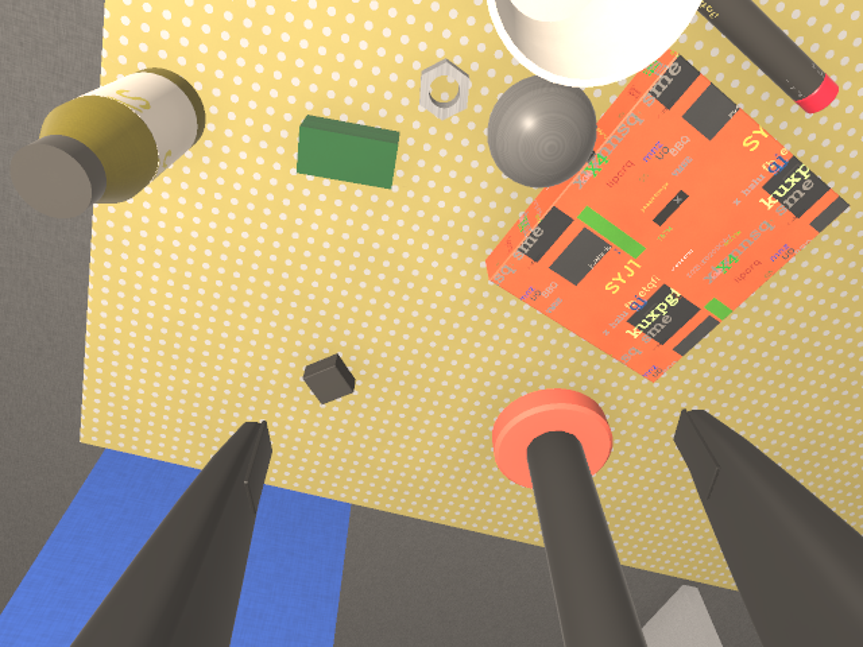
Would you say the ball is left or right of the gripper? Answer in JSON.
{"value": "right"}
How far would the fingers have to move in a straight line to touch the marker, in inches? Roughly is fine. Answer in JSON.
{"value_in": 12}
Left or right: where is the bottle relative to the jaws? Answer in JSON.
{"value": "left"}
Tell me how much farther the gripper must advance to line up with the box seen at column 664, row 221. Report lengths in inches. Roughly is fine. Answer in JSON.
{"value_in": 9}
